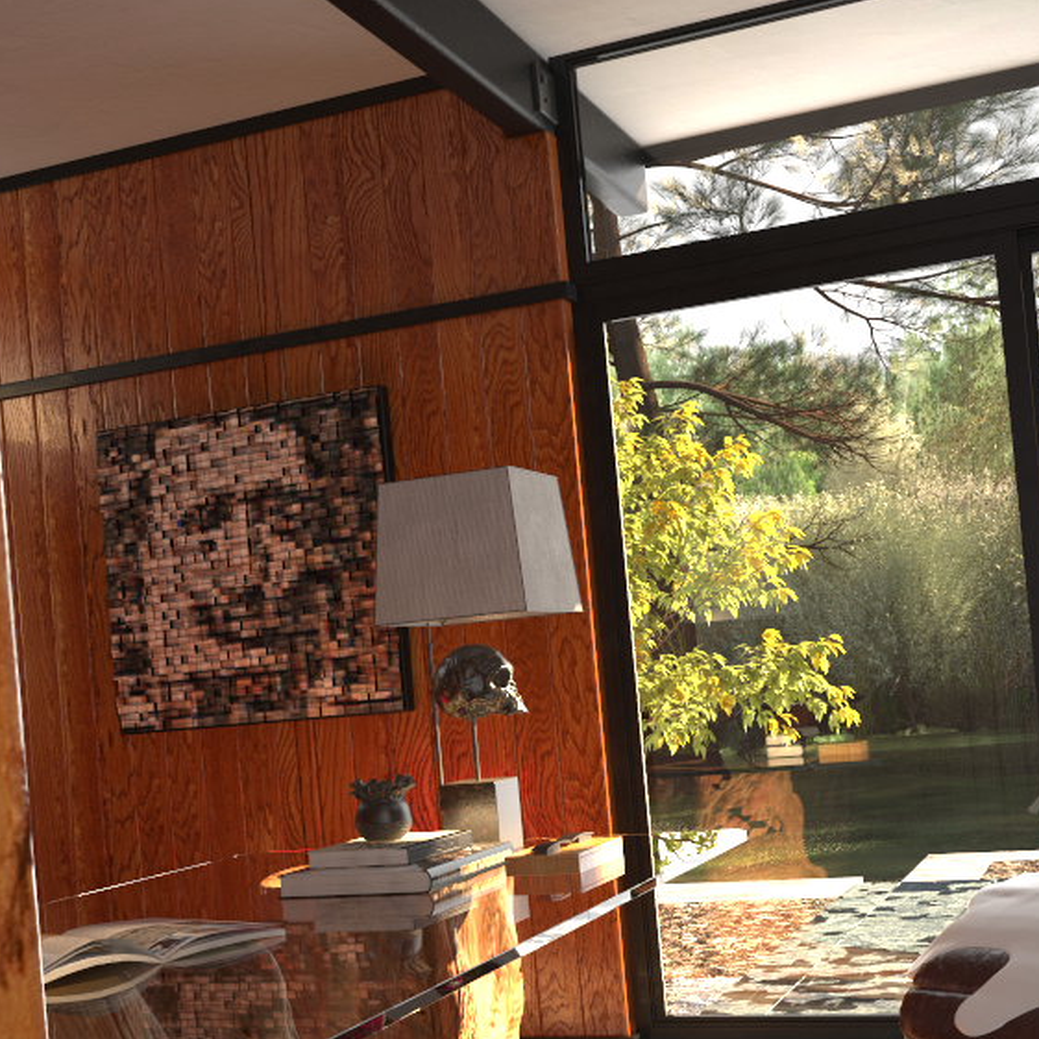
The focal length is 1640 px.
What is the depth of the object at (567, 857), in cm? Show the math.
Edges: (505, 867), (622, 849)
Real size: about 20.7 cm
Apparent size = sqrt((622 - 505)^2 + (867 - 849)^2) = 118 px
Distance from the camera = focal length * real size / apparent size = 1640 * 20.7 / 118 = 287.7 cm
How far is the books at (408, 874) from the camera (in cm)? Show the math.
Edges: (280, 890), (503, 862)
Real size: about 39.4 cm
Apparent size = sqrt((503 - 280)^2 + (890 - 862)^2) = 225 px
Distance from the camera = focal length * real size / apparent size = 1640 * 39.4 / 225 = 287.2 cm
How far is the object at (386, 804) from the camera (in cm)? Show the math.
Edges: (382, 779), (382, 842)
Real size: about 11.1 cm
Apparent size = 842 - 779 = 63 px
Distance from the camera = focal length * real size / apparent size = 1640 * 11.1 / 63 = 289.0 cm
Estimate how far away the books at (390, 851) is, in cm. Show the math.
Edges: (308, 860), (471, 841)
Real size: about 28.9 cm
Apparent size = sqrt((471 - 308)^2 + (860 - 841)^2) = 164 px
Distance from the camera = focal length * real size / apparent size = 1640 * 28.9 / 164 = 289.0 cm
